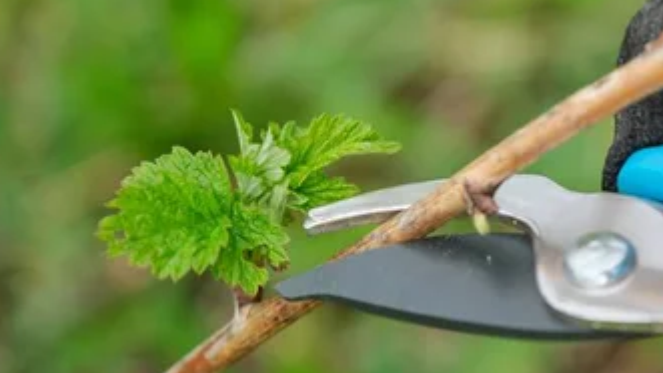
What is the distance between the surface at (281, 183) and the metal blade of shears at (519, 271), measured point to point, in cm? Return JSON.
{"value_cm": 4.7}
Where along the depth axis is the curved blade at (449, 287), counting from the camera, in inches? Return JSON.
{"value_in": 15.5}
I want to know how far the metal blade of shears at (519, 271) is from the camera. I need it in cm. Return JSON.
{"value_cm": 39.9}
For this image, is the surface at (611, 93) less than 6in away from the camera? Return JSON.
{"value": false}
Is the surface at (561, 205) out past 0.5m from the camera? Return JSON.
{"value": false}
